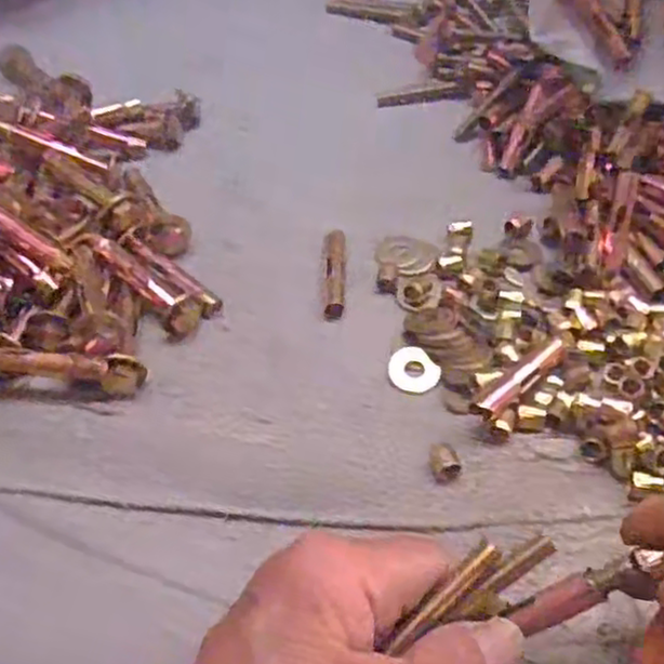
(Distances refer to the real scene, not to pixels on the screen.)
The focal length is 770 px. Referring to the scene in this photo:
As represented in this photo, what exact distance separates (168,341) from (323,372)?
0.223 feet

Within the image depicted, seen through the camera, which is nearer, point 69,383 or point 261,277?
point 69,383

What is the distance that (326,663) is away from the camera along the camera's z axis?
0.183 metres

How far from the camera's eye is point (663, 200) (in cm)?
34.8

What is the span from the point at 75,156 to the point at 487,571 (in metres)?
0.284

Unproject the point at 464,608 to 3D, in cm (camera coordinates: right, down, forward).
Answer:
(3.8, 7.9, 22.0)

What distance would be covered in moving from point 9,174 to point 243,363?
0.480 feet

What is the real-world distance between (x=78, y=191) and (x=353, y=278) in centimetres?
13.7

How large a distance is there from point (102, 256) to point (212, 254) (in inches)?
1.95

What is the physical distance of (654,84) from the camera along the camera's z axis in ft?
1.274

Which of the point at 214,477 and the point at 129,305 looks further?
the point at 129,305

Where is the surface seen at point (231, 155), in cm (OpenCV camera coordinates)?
(-5.4, -9.5, 41.9)

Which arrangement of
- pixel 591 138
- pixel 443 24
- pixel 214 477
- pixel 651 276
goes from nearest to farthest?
pixel 214 477, pixel 651 276, pixel 591 138, pixel 443 24

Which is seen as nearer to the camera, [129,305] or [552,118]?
[129,305]

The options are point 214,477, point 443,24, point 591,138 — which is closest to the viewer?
point 214,477

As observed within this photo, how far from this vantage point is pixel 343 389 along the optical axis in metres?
0.313

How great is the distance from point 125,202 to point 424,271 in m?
0.137

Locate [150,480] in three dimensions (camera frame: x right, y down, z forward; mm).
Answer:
(-67, 55, 290)

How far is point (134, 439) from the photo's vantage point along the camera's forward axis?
300mm

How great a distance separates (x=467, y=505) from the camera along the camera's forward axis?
0.271m

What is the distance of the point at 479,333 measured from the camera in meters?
0.319

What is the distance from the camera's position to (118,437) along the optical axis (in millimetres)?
300

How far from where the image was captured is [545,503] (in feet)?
0.882
